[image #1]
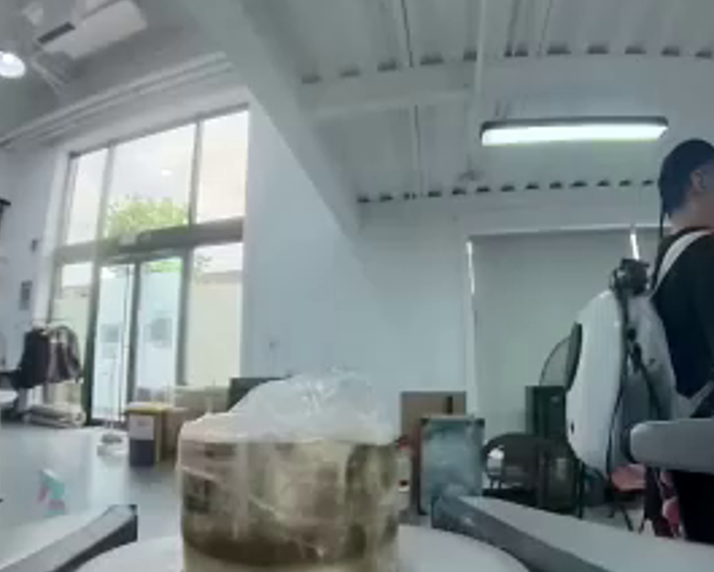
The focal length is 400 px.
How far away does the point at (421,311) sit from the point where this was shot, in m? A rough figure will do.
4.0 metres or so.

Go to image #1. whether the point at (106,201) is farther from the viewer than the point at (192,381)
Yep.

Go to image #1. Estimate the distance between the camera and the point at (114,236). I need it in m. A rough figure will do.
Roughly 5.1 metres.

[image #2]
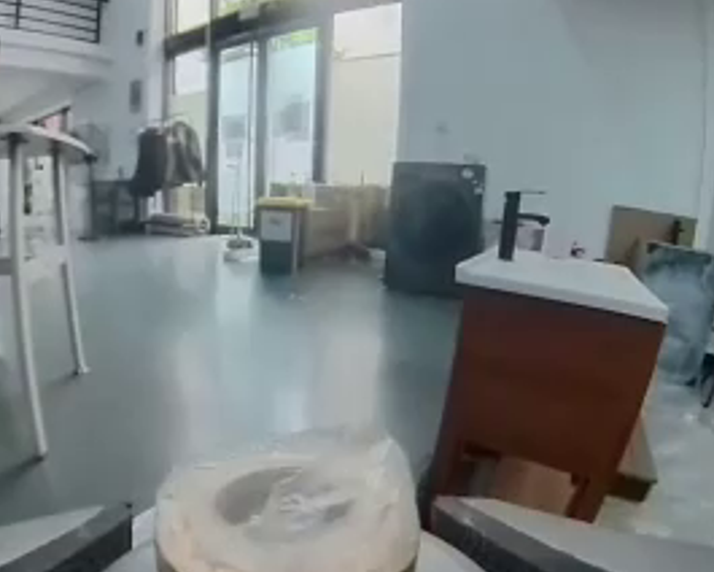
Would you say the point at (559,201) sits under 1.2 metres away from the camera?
Nope.

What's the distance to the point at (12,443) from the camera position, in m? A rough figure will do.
Roughly 0.8 metres.

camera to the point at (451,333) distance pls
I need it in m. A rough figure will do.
Depth: 2.0 metres.

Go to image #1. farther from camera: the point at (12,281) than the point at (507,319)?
Yep.

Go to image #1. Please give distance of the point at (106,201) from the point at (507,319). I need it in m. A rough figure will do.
~5.6 metres

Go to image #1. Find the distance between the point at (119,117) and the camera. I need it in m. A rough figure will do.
That's 5.2 metres.

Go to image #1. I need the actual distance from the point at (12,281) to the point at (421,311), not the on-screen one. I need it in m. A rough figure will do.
Roughly 6.1 metres in a straight line.

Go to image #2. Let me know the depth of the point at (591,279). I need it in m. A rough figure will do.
Maybe 0.9 metres.

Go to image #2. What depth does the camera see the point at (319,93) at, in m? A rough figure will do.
Depth: 3.9 metres.

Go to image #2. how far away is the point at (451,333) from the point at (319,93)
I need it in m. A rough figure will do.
I'd say 3.0 metres.

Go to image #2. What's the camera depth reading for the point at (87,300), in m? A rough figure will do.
Approximately 2.0 metres.

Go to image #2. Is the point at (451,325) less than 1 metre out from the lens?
Nope.

